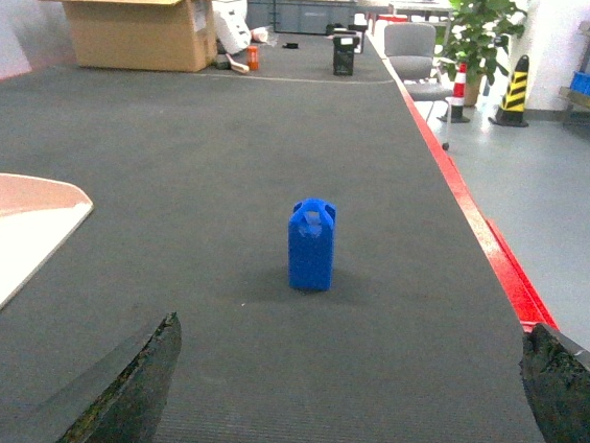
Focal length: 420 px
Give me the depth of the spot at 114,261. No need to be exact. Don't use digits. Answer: twenty inches
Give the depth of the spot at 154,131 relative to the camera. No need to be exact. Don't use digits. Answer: thirty-eight inches
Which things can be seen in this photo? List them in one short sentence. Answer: A blue object, a pale flat piece, a cardboard box, a chair, a plant, striped posts and dark gripper fingers are in view.
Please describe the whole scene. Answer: A small upright blue object stands on a large dark grey table with a red strip along its right side, and two dark gripper fingers reach in from the bottom corners. A pale flat piece with a rounded corner lies at the left. Behind are a cardboard box, a grey chair, a leafy plant and striped posts on a grey floor.
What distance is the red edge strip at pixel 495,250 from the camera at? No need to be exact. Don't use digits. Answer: twenty-one inches
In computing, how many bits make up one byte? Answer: Eight bits
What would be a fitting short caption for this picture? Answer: Blue object on a dark grey table
